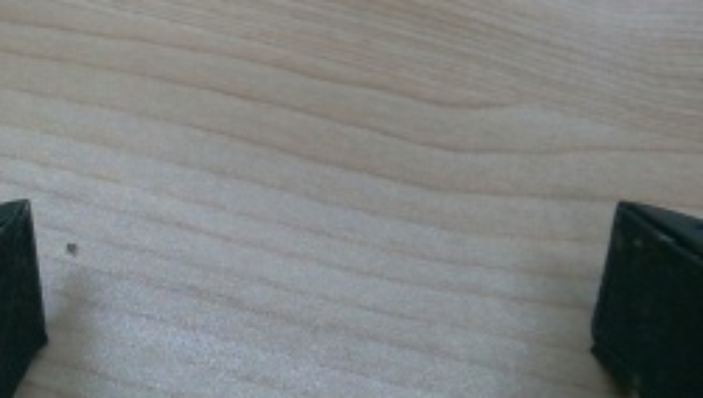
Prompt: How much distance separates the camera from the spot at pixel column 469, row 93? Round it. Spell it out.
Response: Twelve centimetres

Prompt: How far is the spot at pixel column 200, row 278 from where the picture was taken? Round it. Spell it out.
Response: Ten centimetres

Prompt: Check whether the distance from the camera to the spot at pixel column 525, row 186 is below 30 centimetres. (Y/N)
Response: Y

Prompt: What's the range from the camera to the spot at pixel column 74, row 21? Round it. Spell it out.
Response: Twelve centimetres

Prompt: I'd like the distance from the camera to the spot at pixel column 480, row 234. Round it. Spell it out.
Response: Eleven centimetres

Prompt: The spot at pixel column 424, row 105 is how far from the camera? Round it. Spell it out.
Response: Twelve centimetres

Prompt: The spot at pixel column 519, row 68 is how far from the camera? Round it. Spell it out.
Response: Thirteen centimetres

